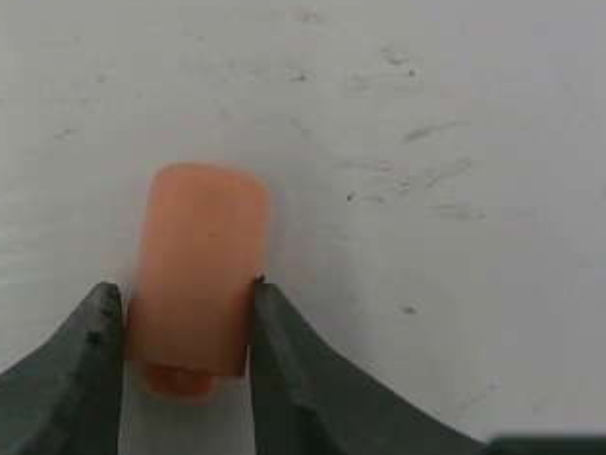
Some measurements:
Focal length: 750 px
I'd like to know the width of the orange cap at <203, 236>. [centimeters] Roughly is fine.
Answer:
The orange cap at <203, 236>: about 2 centimeters.
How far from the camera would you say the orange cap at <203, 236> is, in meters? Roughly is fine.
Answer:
Somewhere near 0.14 meters.
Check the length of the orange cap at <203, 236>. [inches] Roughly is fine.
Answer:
Roughly 2 inches.
